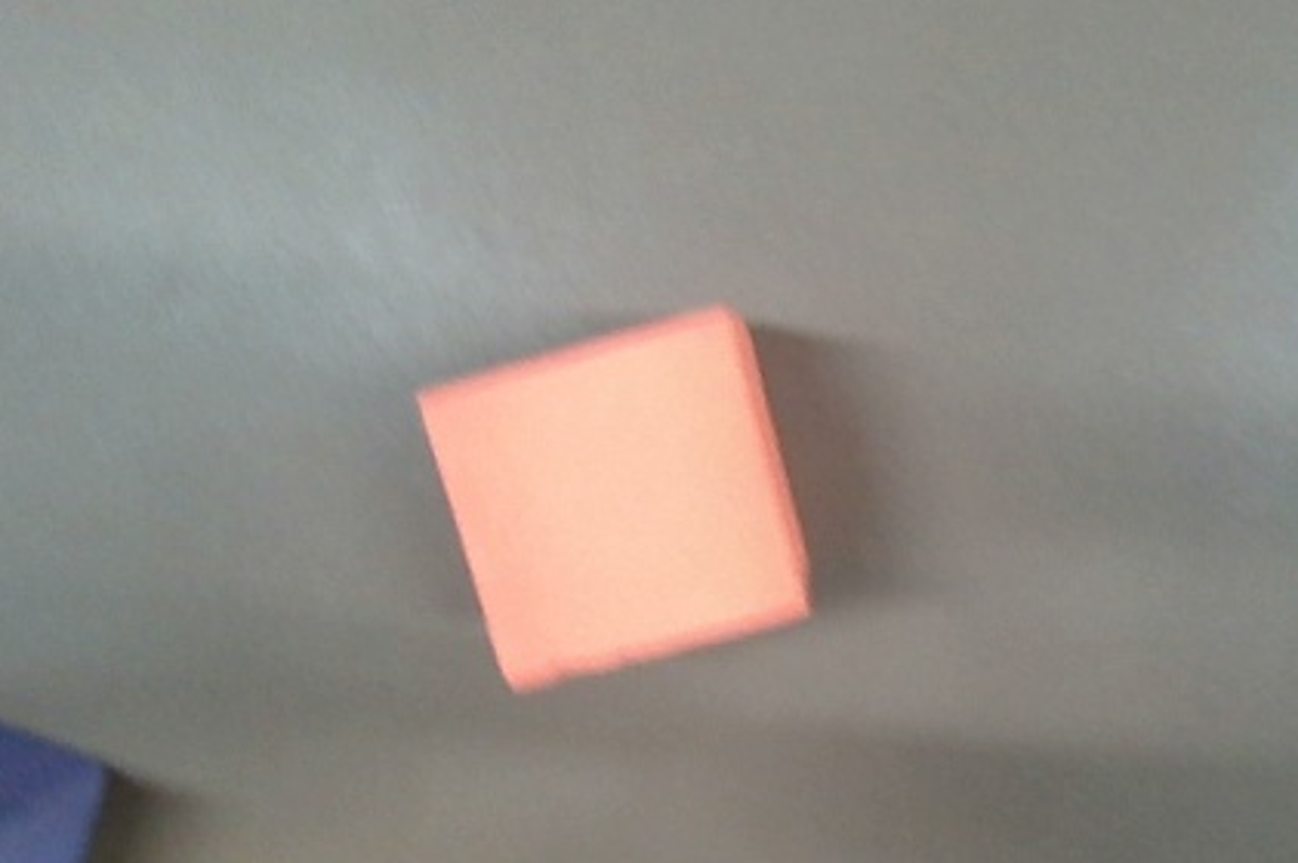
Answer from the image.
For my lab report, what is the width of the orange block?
6.4 cm
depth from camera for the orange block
22.9 cm
